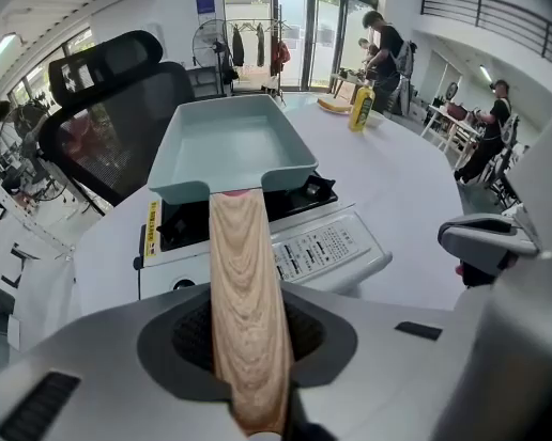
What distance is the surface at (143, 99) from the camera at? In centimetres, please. The camera is 31.3 cm from the surface at (143, 99).
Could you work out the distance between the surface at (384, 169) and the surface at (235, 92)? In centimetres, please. roughly 341.5 cm
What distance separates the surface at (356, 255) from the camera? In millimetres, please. Somewhere near 155 mm.
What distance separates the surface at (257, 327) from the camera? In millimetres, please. 77 mm, roughly.
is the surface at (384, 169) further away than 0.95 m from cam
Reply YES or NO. NO
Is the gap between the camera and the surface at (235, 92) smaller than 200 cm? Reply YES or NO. NO
